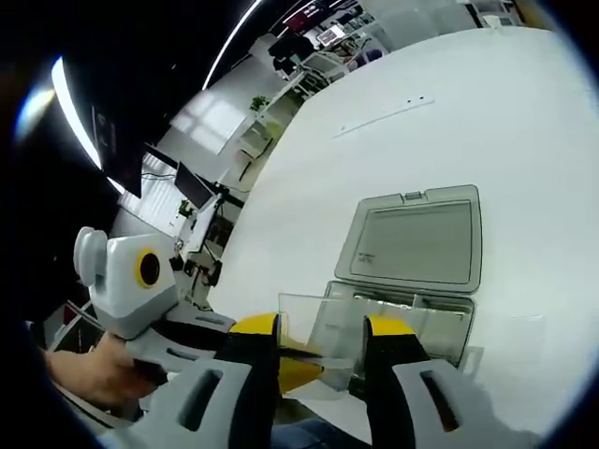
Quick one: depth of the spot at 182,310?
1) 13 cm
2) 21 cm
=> 1
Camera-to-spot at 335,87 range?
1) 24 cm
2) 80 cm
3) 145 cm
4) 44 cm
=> 2
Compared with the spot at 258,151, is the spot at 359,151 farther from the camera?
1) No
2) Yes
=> 1
